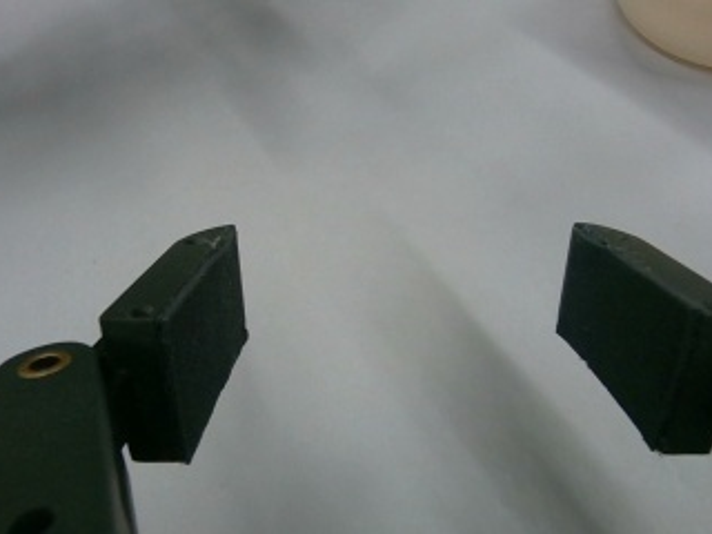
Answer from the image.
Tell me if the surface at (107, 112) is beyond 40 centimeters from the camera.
no
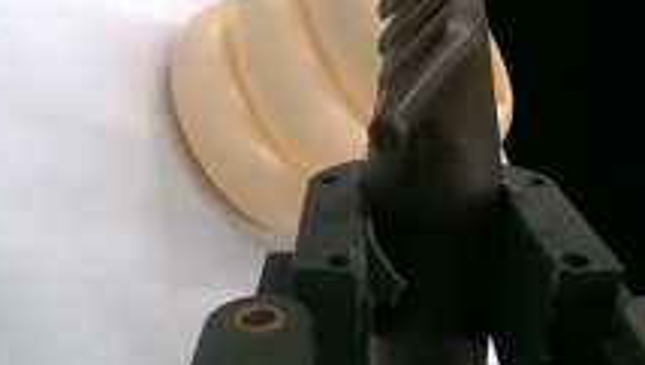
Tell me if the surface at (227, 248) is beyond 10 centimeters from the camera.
yes
